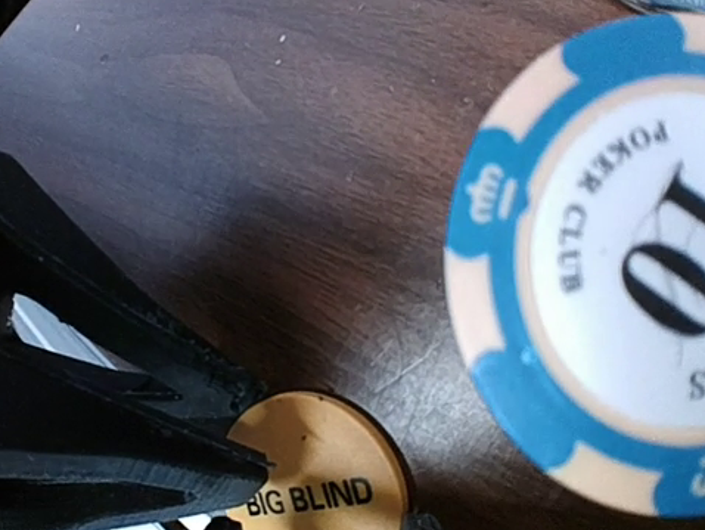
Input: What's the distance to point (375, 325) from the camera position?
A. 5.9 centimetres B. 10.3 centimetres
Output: B.
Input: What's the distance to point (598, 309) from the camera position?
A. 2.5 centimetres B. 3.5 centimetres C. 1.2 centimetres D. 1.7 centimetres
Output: B.
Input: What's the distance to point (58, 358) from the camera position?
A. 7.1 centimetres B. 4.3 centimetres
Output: A.
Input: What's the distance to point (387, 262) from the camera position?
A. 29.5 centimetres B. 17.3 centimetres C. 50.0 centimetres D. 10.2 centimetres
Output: D.
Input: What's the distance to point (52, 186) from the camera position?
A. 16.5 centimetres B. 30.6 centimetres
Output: A.
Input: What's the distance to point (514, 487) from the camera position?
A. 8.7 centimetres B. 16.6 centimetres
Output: A.
